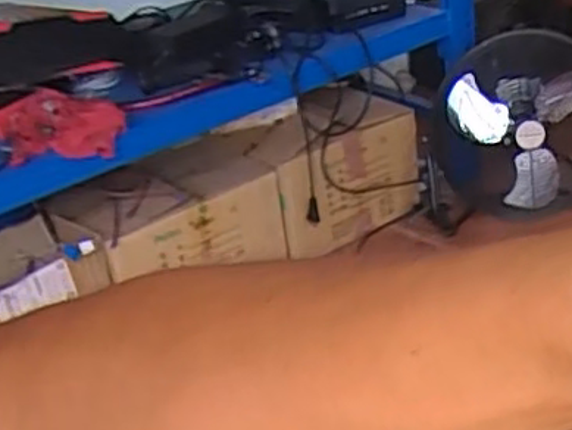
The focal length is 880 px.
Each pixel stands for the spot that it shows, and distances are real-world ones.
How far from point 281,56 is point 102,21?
1.025 ft

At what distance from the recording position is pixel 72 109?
134.7 centimetres

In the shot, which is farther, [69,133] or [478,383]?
[69,133]

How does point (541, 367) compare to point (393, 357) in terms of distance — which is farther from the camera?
point (393, 357)

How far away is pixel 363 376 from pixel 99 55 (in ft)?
4.38

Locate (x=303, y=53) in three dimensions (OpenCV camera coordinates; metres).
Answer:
(0.035, -0.292, 1.607)

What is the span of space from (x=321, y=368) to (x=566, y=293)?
70 mm

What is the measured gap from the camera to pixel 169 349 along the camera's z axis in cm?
24.1

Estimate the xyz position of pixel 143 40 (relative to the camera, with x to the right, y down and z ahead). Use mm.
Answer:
(-228, -286, 1502)

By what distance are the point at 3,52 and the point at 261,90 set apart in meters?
0.40

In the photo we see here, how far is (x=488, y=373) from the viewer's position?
18.8 centimetres

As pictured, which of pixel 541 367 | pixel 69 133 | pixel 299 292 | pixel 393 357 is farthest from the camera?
pixel 69 133

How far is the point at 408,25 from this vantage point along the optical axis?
68.83 inches

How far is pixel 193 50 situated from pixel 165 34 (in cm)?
6.9

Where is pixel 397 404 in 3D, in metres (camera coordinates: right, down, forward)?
(0.026, 0.045, 0.205)

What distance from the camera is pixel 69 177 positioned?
1.37m

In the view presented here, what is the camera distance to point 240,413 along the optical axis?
22.9 cm

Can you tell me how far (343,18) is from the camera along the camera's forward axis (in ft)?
5.72

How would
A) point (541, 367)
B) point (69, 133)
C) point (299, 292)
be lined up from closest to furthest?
point (541, 367)
point (299, 292)
point (69, 133)

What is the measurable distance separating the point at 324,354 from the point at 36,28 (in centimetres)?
124.3

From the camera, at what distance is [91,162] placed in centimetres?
136.4

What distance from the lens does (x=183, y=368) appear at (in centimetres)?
23.7
